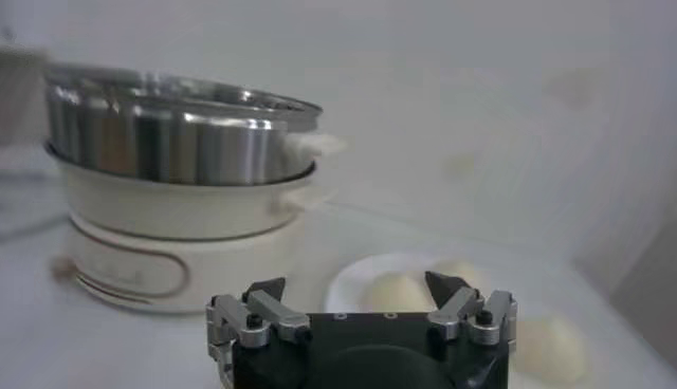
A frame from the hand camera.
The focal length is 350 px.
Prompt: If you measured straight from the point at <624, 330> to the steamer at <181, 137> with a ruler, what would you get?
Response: They're about 63.4 cm apart.

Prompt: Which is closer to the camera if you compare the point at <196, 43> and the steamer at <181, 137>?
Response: Looks like the steamer at <181, 137>.

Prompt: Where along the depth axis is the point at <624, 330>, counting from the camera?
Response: That's 50.4 cm.

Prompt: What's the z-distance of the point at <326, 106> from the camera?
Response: About 69.0 cm.

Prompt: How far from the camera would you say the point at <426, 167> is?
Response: Roughly 67.1 cm from the viewpoint.

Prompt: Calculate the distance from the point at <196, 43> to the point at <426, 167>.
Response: Approximately 54.5 cm.

